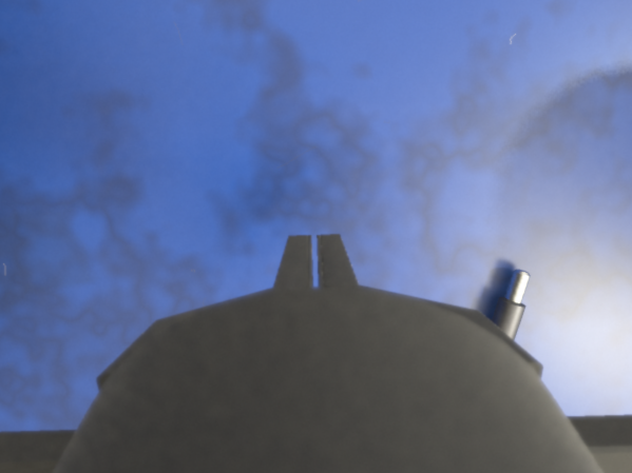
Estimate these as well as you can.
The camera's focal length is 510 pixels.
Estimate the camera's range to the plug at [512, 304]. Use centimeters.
16.7 centimeters

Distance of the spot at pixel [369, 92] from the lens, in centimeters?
15.7 centimeters

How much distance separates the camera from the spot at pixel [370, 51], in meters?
0.154 meters

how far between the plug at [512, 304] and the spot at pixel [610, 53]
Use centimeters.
8.6 centimeters

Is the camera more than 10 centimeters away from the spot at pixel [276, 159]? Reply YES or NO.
YES

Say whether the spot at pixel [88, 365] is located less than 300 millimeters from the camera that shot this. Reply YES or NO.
YES

